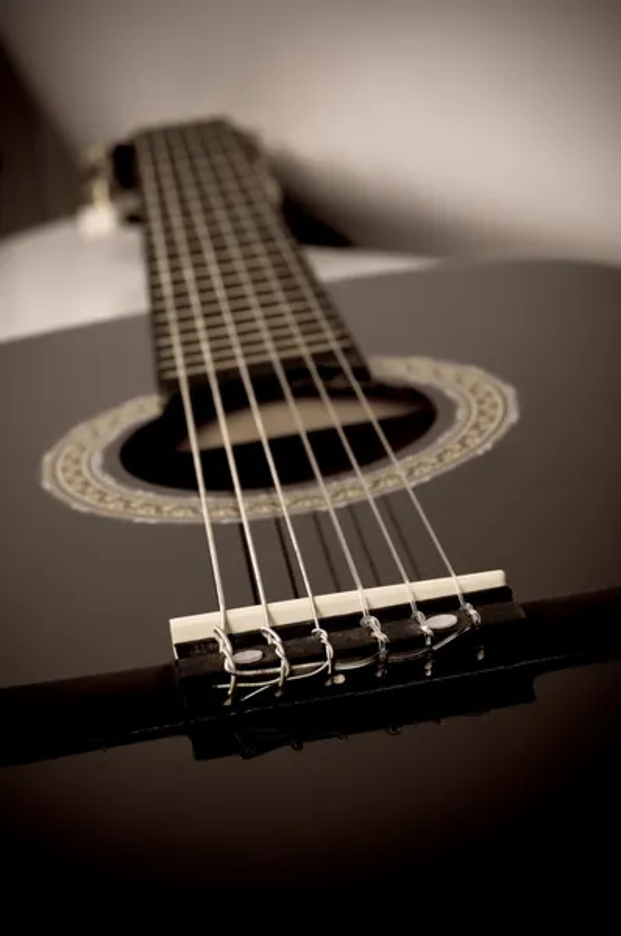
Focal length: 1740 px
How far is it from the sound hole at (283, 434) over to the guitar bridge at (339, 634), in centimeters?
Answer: Best guess: 11.8 cm.
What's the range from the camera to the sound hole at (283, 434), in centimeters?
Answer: I'd estimate 50.7 cm.
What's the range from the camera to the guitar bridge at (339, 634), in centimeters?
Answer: 40.1 cm, roughly.
